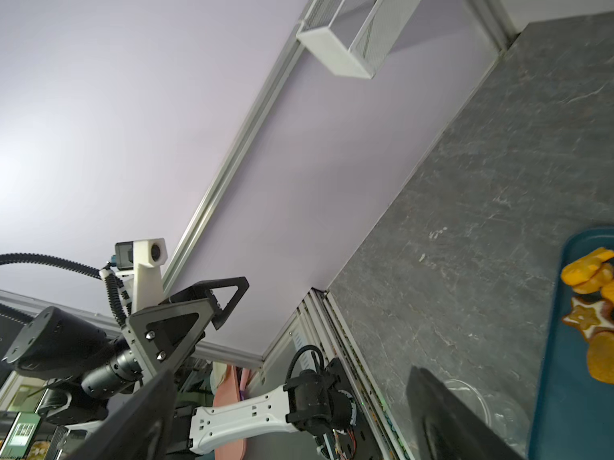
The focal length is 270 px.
how much further forward from the fingertips to the teal tray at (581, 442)
109 millimetres

How far apart sideways are the gripper tips and the teal tray, and in what direction?
319 millimetres right

in the cam frame, jaws up or down toward the teal tray
Down

